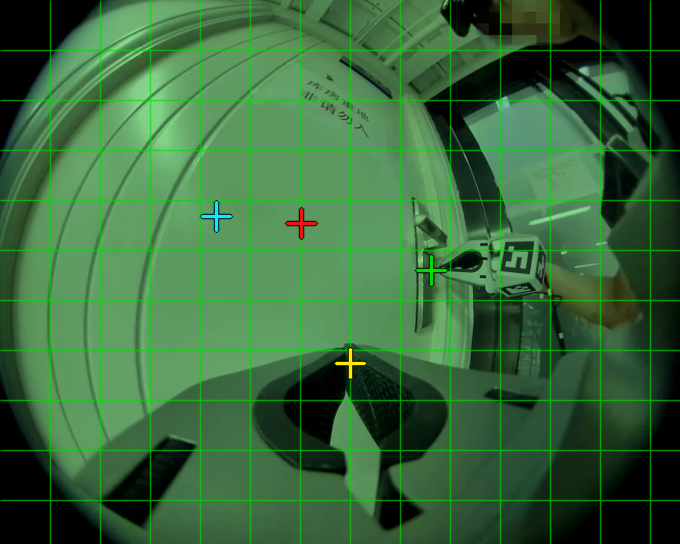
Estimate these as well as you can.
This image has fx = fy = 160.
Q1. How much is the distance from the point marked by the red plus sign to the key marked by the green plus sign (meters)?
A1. 0.324 m

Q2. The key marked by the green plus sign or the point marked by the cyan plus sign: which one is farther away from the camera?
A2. the key marked by the green plus sign

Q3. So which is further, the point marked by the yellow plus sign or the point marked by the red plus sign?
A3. the point marked by the red plus sign

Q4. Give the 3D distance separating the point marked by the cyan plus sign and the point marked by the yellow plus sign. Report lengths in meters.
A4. 0.197 m

